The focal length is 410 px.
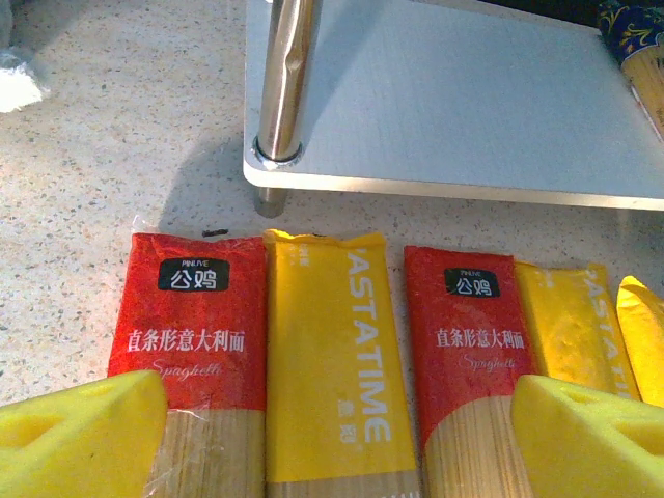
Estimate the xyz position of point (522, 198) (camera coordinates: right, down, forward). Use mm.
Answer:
(136, -36, 287)

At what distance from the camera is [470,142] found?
0.287 m

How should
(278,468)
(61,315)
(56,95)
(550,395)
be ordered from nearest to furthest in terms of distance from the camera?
1. (550,395)
2. (278,468)
3. (61,315)
4. (56,95)

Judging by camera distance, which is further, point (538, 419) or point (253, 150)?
point (253, 150)

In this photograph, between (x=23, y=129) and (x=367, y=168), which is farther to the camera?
(x=23, y=129)

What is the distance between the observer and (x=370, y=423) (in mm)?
224

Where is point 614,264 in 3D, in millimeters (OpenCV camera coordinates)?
(250, 14, 353)

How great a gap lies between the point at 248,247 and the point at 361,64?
16.2 centimetres

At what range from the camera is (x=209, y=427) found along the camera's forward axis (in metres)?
0.203

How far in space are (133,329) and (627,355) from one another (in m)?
0.326

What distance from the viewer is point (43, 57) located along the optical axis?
319mm

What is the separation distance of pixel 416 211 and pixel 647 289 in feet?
0.594

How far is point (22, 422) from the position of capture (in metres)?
0.070

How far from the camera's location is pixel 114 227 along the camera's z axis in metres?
0.268

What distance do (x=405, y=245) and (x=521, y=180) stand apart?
0.094 metres

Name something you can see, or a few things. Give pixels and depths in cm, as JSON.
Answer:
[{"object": "red pack", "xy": [192, 312], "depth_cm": 22.5}]

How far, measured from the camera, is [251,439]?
0.687 ft

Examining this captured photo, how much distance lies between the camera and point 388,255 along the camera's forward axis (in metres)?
0.305
